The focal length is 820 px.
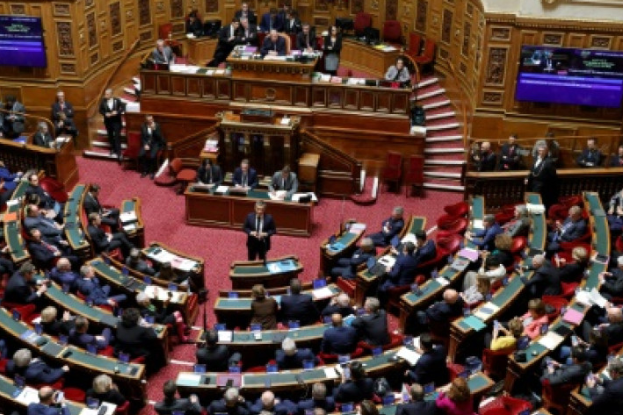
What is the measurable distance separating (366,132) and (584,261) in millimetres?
6349

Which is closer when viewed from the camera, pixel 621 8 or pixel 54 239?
pixel 54 239

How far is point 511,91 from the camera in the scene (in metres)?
17.7

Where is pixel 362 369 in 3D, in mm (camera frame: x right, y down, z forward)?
(626, 2020, 10418)

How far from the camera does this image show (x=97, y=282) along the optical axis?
13.0m

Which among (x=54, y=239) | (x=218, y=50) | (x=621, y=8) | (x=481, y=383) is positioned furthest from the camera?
(x=218, y=50)

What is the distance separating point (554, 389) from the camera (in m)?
10.3

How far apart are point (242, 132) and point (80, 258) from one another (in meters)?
5.03

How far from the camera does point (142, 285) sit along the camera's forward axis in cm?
1296

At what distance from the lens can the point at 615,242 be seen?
14.0 metres

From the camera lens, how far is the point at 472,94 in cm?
1852

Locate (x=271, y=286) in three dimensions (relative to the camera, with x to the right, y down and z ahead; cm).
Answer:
(-67, 132, 1388)

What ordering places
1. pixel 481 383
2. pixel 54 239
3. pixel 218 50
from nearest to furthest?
pixel 481 383 → pixel 54 239 → pixel 218 50

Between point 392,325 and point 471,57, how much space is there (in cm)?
817

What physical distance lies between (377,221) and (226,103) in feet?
14.6

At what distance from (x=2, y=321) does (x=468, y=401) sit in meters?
6.43

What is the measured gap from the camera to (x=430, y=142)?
18.8 meters

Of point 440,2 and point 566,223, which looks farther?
point 440,2

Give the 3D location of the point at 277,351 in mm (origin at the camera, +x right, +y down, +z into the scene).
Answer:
(-488, 2006, 11590)

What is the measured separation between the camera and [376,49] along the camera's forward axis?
2051 cm

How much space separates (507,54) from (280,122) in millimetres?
5000

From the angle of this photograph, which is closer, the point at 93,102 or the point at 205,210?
the point at 205,210

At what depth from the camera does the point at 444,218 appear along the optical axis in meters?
15.7
